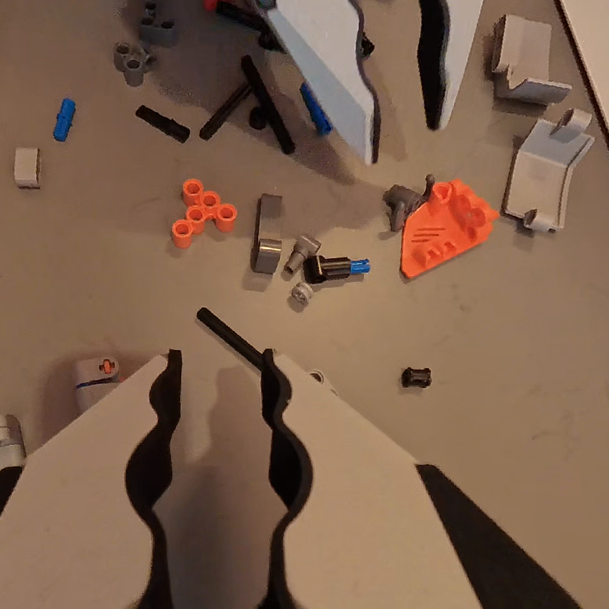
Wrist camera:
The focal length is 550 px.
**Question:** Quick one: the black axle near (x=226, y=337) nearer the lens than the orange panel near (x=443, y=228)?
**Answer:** Yes.

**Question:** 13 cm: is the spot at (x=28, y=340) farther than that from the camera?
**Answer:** Yes.

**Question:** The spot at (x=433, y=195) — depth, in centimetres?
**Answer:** 23.5 cm.

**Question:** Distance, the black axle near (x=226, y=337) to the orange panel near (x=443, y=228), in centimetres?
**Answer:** 9.9 cm.

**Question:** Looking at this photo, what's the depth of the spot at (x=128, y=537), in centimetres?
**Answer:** 7.1 cm.

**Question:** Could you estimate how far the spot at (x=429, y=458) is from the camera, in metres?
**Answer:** 0.200 m.

